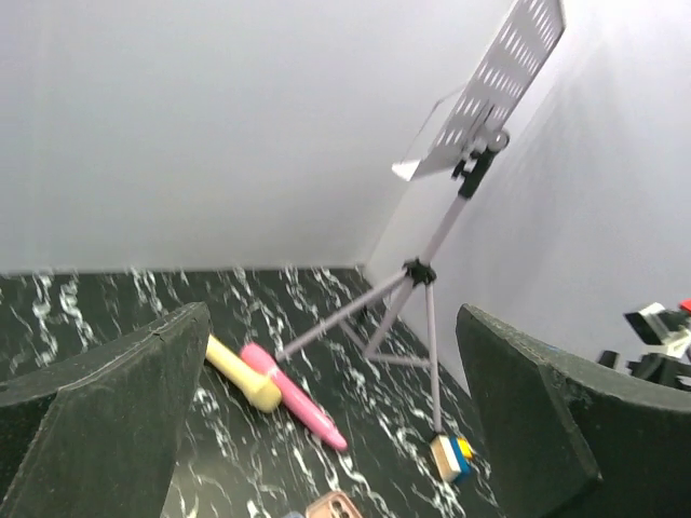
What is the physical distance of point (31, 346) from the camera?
0.612m

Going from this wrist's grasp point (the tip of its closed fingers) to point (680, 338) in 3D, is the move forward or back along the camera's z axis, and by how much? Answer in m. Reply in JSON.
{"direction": "forward", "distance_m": 0.277}

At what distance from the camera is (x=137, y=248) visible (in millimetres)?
820

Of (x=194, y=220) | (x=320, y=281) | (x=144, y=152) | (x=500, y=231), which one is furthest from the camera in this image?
(x=320, y=281)

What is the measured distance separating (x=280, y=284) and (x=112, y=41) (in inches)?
22.76

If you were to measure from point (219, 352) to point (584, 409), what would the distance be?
69.2 cm

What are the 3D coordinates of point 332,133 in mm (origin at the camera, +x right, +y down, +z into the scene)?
(-12, -276, 902)

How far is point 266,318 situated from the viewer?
88.0cm

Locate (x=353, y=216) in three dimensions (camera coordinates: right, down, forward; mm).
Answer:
(42, -120, 1103)

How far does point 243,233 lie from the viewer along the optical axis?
94.1 cm

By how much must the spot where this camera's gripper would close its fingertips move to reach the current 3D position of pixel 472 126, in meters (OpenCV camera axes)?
(0.195, -0.213, 0.455)

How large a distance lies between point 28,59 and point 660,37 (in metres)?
0.977

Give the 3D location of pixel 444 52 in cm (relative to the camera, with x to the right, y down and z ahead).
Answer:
(23.7, -46.6, 93.1)

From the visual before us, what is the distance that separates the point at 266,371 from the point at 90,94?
508 mm

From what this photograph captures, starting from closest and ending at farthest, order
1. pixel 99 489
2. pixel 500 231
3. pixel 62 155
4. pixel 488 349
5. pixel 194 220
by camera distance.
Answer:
pixel 99 489 < pixel 488 349 < pixel 62 155 < pixel 194 220 < pixel 500 231

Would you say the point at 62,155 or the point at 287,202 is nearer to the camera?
the point at 62,155

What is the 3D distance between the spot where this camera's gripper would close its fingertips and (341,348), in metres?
0.775

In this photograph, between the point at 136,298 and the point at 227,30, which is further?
the point at 136,298

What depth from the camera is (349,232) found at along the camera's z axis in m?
1.135

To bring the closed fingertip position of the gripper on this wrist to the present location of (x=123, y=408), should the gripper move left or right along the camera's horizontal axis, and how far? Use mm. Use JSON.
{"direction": "left", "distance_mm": 44}

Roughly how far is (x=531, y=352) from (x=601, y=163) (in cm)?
83.5

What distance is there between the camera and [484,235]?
0.963 m

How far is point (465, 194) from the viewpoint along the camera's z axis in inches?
26.92

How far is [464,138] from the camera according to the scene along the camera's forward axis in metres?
0.612

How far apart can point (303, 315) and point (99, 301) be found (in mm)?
403

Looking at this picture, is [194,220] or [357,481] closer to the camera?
[357,481]

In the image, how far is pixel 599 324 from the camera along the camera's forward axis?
77.6cm
